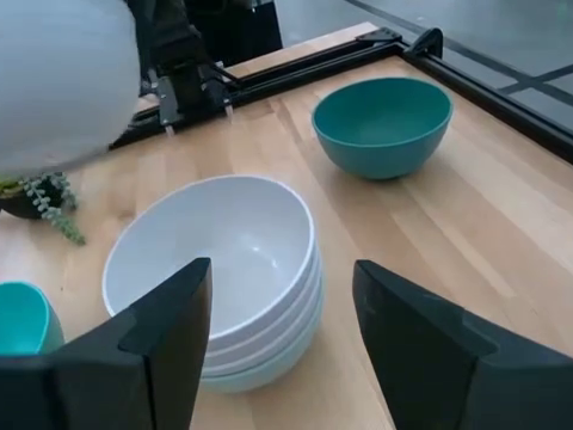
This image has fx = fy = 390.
I'm curious how wide the bright turquoise smooth bowl at <380, 120> is. Use a full sentence.
The estimated width of the bright turquoise smooth bowl at <380, 120> is 14.2 cm.
Could you estimate how far the white round smooth bowl at <234, 220> is from the camera? Use a full sentence.
Relative to the camera, the white round smooth bowl at <234, 220> sits at a depth of 33.8 cm.
what depth is the small spiky potted plant at
Use a full sentence.
The camera is separated from the small spiky potted plant by 53.1 cm.
How much is the distance from the bright turquoise smooth bowl at <380, 120> to the white round smooth bowl at <234, 220>? Use a full sentence.
The 3D distance between the bright turquoise smooth bowl at <380, 120> and the white round smooth bowl at <234, 220> comes to 27.6 cm.
